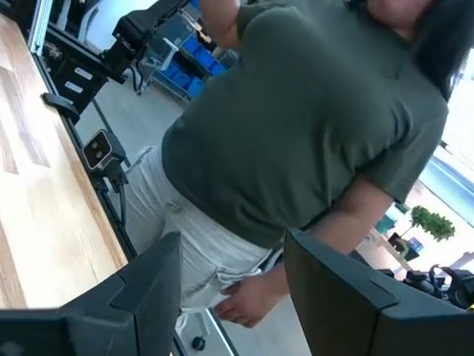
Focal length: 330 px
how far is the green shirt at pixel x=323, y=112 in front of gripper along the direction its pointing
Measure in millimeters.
411 millimeters
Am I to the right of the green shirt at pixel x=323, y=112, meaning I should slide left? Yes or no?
no
